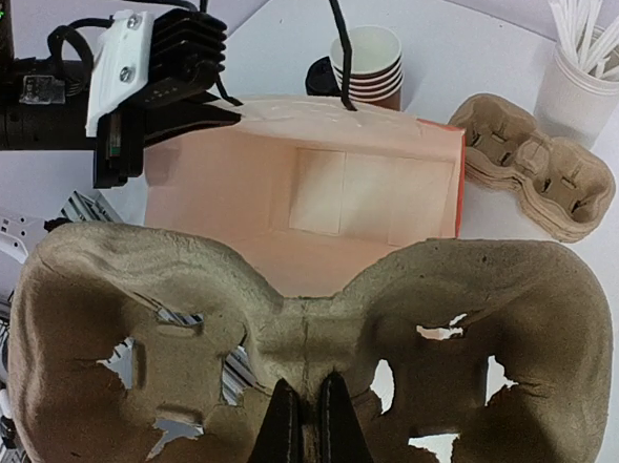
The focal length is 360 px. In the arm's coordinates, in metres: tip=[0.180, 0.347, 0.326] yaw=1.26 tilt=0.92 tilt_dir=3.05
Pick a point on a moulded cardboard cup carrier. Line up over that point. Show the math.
Moulded cardboard cup carrier: at (301, 316)
Where the gripper would land: (311, 395)
Offset right in the picture ~ 0.000 m
Offset up in the picture ~ 0.022 m
Picture right, in the arm's axes = (cos(yaw), sin(yaw)) = (cos(1.26), sin(1.26)) = (0.306, 0.952)
Picture up, in the arm's axes = (-sin(yaw), cos(yaw)) = (-0.952, 0.306)
Move = offset right * picture right + offset up * picture up = 0.000 * (0.306, 0.952) + 0.022 * (-0.952, 0.306) = (-0.021, 0.007) m
Target = tip + move = (0.180, 0.347) + (-0.021, 0.007) = (0.159, 0.354) m
Length of the move = sqrt((-0.021)**2 + 0.007**2) = 0.022 m
Lined up already (within 0.02 m)? 0.022 >= 0.02, so no
